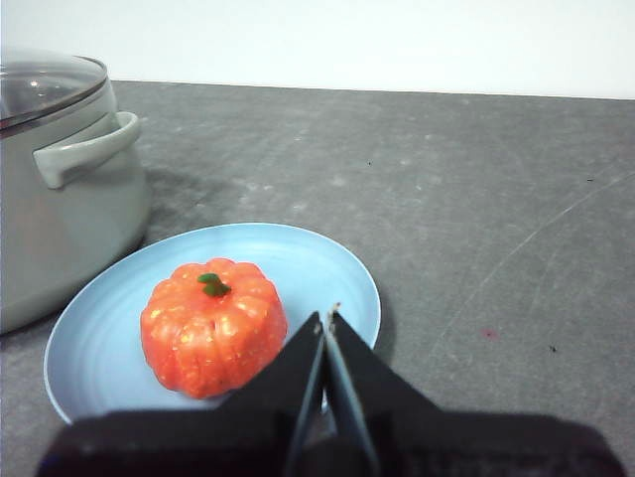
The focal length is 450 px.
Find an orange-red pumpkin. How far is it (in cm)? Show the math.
Location: (211, 326)
Endpoints: (142, 349), (281, 303)
Span in pixels = sqrt((281 - 142)**2 + (349 - 303)**2) = 146 px
True span ~ 7.6 cm
Distance = focal length * true span / span in pixels = 450 * 7.6 / 146 = 23.4 cm
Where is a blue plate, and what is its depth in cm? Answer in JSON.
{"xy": [99, 338], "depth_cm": 28.5}
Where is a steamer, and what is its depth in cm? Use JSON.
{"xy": [60, 229], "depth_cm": 28.1}
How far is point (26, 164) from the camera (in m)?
0.255
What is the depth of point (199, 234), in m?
0.357
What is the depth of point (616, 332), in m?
0.283
